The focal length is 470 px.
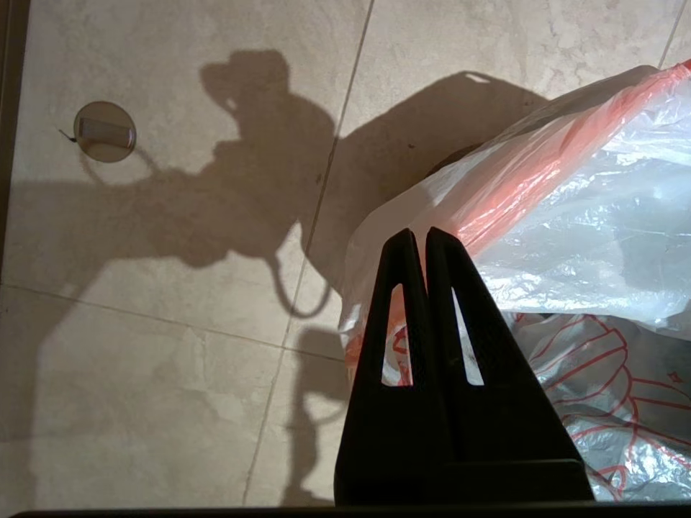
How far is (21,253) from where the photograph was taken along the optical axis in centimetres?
52.1

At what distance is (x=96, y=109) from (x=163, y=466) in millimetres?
410

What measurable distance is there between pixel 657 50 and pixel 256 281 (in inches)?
19.51

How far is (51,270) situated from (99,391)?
147 millimetres

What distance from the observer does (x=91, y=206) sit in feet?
1.672

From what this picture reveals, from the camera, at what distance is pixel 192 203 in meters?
0.509

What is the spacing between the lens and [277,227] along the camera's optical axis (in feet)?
1.685

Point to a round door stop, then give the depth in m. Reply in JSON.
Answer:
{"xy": [104, 132], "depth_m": 0.493}

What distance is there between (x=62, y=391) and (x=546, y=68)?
0.643 m

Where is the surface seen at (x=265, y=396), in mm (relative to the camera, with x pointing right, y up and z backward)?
(-93, -161, -557)

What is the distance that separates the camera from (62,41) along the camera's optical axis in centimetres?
47.7

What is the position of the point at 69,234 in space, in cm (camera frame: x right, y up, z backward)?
(-29.1, 2.5, -51.6)

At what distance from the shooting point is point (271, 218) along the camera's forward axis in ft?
1.677

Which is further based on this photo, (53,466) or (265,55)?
(53,466)

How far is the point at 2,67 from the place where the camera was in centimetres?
46.2

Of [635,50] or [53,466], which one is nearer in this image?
[635,50]

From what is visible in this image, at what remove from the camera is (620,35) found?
0.471 metres
